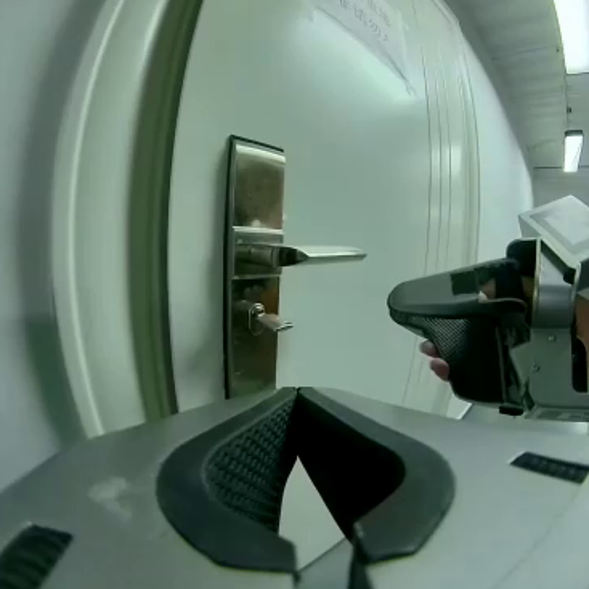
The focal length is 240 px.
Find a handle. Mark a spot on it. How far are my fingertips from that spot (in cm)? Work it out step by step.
Where the fingertips would meet: at (307, 381), depth ≈ 11.0 cm
Handle: at (270, 255), depth ≈ 22.8 cm
Forward = object depth − fingertip depth = 22.8 − 11.0 = 11.8 cm
Right of the fingertips ≈ -2.7 cm
Down from the fingertips ≈ -6.7 cm
Total distance = √(forward² + right² + down²) = √(11.8² + (-2.7)² + (-6.7)²) = 13.8 cm
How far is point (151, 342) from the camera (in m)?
0.23
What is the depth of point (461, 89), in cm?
65.8
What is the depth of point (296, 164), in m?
0.29
